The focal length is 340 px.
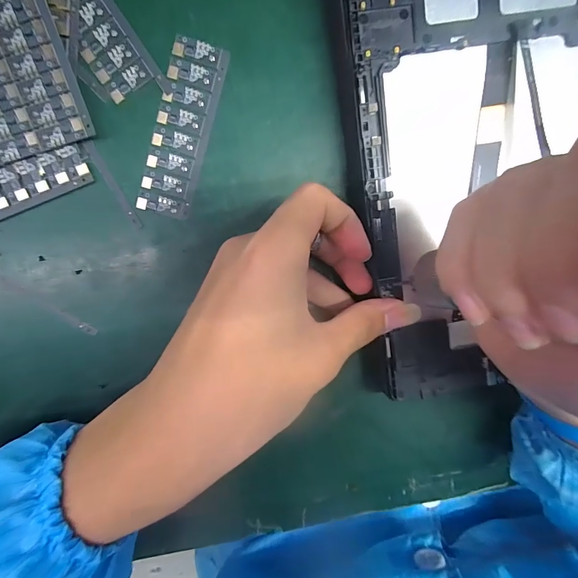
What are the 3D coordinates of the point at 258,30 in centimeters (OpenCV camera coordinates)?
(-1.8, -14.7, 19.6)

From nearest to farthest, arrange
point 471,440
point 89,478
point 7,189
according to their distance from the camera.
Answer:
point 89,478, point 7,189, point 471,440

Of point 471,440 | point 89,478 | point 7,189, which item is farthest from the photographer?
point 471,440

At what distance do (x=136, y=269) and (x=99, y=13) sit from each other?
0.139 m

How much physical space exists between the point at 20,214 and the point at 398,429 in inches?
10.69

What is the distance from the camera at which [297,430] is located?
234mm

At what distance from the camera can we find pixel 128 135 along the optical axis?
0.190m

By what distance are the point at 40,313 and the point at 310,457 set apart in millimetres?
196

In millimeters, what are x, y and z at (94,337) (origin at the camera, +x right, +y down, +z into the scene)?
(-119, 29, 200)

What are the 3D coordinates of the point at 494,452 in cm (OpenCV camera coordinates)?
(14.2, 11.5, 24.8)

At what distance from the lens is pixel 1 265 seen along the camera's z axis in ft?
0.627

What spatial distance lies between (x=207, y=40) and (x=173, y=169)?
2.84 inches

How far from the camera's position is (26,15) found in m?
0.170

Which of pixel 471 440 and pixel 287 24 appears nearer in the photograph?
pixel 287 24

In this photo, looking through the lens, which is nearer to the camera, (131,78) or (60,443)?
(60,443)

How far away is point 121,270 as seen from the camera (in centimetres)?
19.9

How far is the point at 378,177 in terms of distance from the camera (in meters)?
0.187

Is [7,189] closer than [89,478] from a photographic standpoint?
No

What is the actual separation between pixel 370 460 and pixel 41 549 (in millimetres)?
191

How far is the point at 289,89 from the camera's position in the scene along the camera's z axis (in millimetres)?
200

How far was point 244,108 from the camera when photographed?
0.646 ft

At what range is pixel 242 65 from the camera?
0.194m

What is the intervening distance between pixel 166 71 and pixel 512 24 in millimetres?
182
